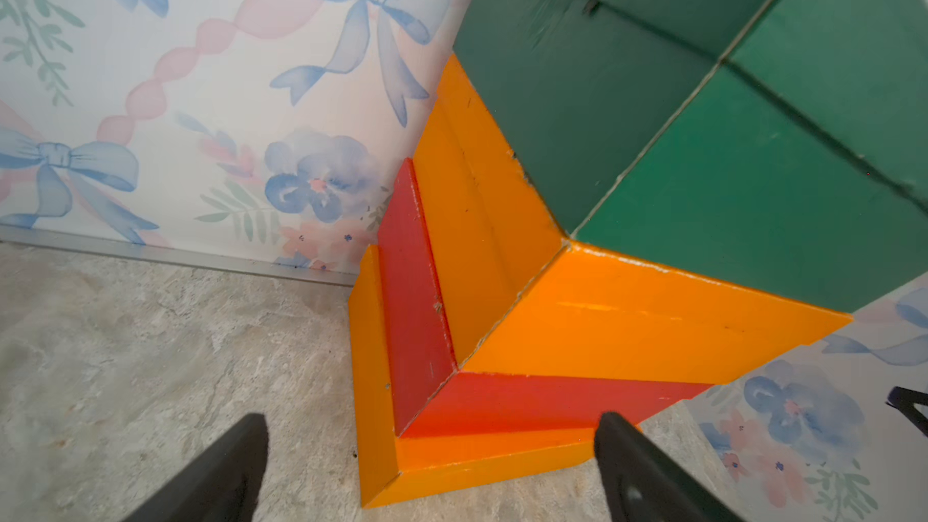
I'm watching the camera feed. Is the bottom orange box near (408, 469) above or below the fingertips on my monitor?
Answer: below
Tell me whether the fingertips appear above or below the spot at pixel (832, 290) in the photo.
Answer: below
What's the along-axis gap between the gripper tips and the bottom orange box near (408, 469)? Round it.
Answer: 11 cm
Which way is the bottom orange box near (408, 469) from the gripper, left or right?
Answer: left
